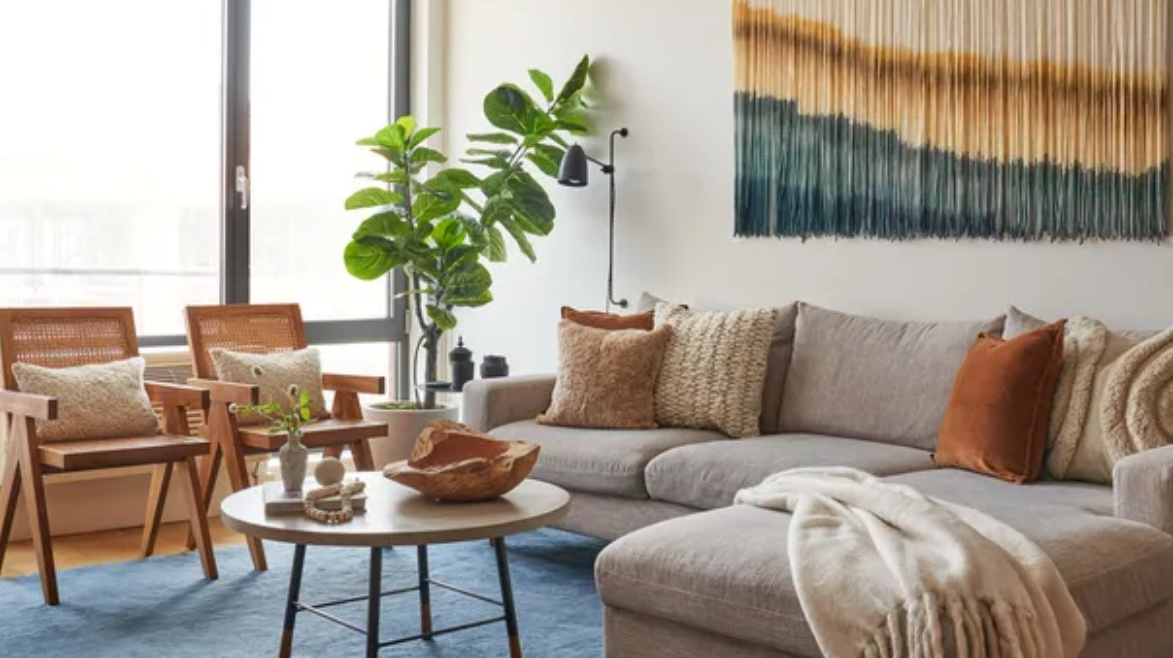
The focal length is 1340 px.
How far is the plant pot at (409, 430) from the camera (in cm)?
535.2
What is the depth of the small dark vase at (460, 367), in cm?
568.8
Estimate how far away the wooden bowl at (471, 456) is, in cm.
313.1
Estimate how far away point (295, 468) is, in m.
3.213
